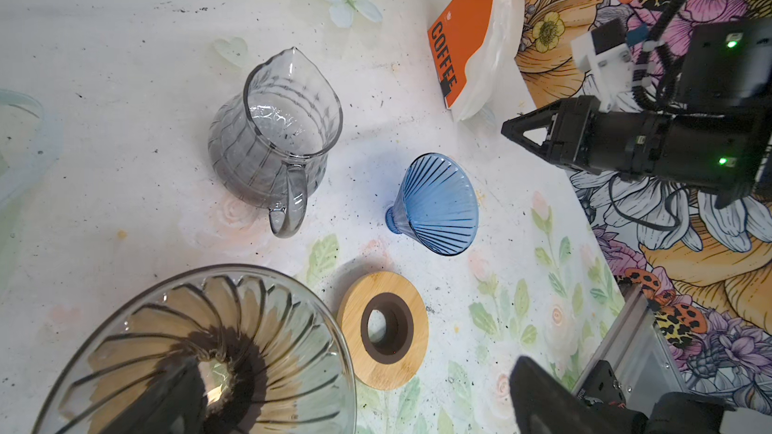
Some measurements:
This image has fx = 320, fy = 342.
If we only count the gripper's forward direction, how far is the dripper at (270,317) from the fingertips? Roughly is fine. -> Around 5 cm to go.
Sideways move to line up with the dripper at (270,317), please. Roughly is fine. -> Estimate: 4 cm to the left.
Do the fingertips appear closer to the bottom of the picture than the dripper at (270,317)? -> Yes.
